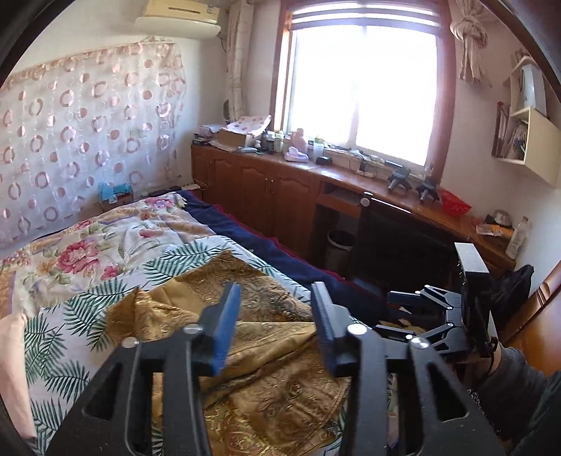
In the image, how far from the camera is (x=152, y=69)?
125.0 cm

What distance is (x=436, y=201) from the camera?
3.563 feet

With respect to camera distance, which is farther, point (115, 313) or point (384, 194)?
point (384, 194)

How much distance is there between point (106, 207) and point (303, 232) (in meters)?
1.59

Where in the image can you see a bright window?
(361,91)

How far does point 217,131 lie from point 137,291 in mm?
1897

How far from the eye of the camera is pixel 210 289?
0.35m

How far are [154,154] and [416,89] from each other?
222.9cm

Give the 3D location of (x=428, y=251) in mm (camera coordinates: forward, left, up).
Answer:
(614, -533, -54)

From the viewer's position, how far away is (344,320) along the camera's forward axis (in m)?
0.08

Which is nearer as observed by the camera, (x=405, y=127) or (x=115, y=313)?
(x=115, y=313)

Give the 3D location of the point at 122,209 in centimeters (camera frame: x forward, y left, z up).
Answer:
(106.2, 92.1, 16.2)

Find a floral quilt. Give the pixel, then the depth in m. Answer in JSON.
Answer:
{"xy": [105, 239], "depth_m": 0.820}

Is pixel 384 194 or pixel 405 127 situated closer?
pixel 384 194

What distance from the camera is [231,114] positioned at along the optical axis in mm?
1896

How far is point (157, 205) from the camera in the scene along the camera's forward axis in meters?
1.17

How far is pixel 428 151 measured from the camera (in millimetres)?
1124

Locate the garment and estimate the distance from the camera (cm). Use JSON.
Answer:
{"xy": [274, 372], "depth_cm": 22.3}

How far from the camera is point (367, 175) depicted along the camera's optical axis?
1.37 meters

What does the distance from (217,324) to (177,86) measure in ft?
7.34

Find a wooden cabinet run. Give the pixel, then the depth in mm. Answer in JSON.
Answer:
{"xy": [263, 189], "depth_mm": 1580}
